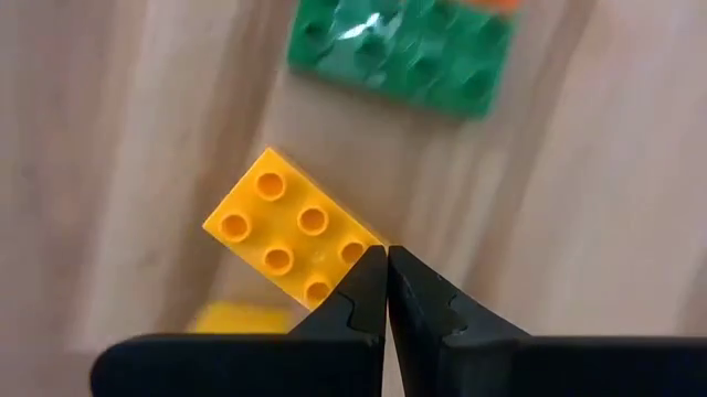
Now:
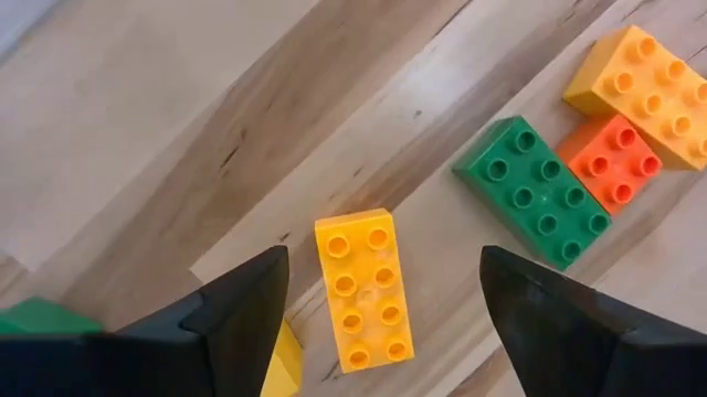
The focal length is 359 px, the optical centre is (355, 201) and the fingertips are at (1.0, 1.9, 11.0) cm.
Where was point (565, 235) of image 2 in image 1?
[458, 73]
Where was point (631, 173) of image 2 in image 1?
out of view
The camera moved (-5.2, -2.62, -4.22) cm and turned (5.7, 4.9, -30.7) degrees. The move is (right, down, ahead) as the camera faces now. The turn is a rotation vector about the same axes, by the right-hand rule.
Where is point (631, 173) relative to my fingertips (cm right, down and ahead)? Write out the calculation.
Match in image 1: out of view, so can't triangulate
Depth by eye ≈ 15.0 cm
Right of the camera ≈ 11.7 cm
Down from the camera ≈ -1.2 cm
From the fingertips = (right, down, depth) - fingertips = (11.7, -1.2, 15.0) - (1.0, 1.9, 11.0) = (10.7, -3.1, 4.0) cm
Would closing now pinch that exact spot? no
